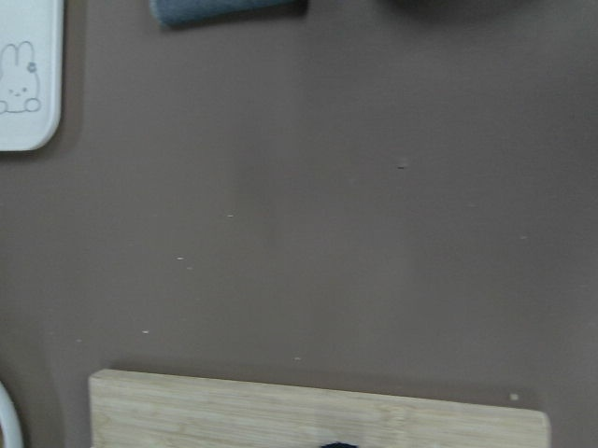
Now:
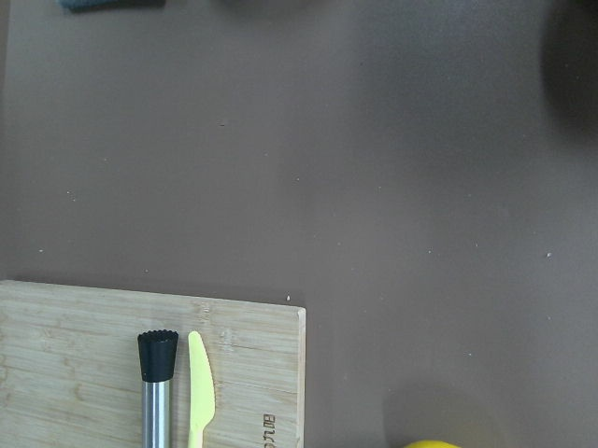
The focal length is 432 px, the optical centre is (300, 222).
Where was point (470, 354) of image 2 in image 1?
out of view
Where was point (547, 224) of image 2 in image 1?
out of view
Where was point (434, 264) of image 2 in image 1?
out of view
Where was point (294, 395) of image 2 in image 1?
out of view
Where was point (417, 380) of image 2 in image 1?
out of view
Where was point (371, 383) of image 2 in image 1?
out of view
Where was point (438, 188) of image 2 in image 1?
out of view
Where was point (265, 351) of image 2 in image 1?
out of view
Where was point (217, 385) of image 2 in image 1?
out of view
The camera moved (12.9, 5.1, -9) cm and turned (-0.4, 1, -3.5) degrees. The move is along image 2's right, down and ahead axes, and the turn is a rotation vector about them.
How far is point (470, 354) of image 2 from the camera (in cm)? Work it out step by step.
Match in image 1: out of view, so can't triangulate
Estimated depth: about 31.3 cm
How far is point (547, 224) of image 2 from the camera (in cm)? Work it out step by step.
Match in image 1: out of view, so can't triangulate
Estimated depth: about 29.7 cm
